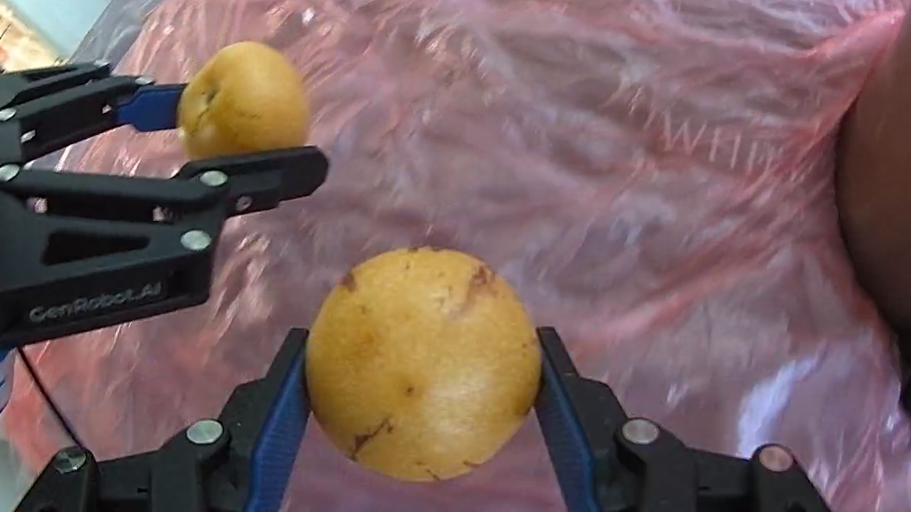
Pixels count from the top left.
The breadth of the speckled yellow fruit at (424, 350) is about 50 mm.
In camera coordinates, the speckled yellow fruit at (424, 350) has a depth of 89 mm.
